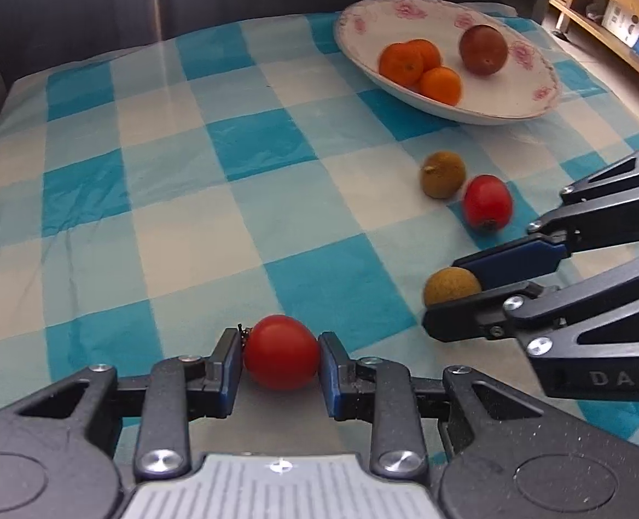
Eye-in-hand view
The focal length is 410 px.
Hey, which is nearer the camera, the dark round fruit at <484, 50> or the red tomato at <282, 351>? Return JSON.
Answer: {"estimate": "red tomato"}
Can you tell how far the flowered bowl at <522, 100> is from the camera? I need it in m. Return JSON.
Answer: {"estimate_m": 0.265}
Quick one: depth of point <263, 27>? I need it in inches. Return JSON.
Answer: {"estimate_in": 11.4}
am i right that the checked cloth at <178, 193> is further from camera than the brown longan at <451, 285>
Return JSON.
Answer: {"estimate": true}
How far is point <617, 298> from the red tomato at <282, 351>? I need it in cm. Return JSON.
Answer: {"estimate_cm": 10.6}
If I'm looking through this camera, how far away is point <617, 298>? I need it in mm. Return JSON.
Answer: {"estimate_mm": 90}
